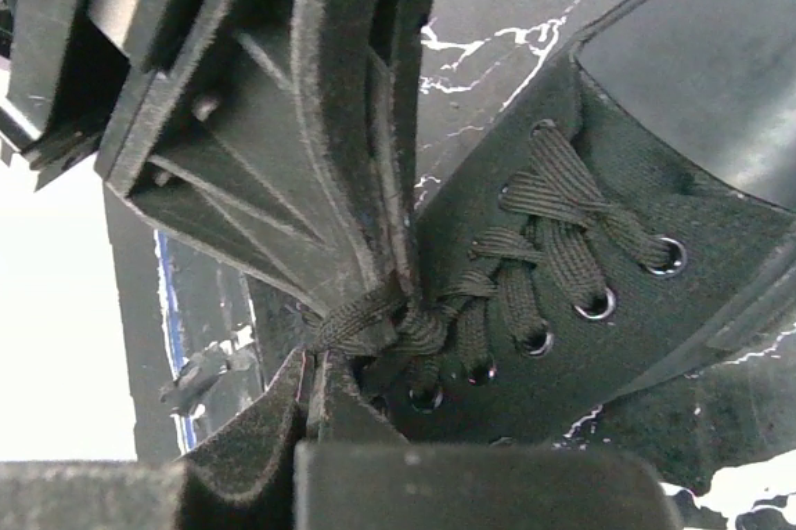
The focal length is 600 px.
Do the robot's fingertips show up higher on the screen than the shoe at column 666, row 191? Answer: No.
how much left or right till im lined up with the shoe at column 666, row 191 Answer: Maybe 3.1 in to the right.
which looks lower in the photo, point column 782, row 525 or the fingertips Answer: In the photo, point column 782, row 525 appears lower than the fingertips.
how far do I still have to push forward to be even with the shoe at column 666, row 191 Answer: Something like 0.6 in.
